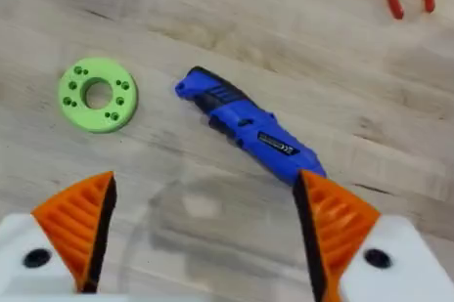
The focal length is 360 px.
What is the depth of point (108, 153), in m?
0.432
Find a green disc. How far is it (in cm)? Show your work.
Location: (95, 69)
Edge pixels: (59, 95), (136, 95)
Span in pixels = 136 - 59 = 77 px
Real span ~ 8.8 cm
Depth = focal length * real span / span in pixels = 360 * 8.8 / 77 = 41.1 cm
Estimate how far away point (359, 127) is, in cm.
45.3
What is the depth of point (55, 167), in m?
0.427
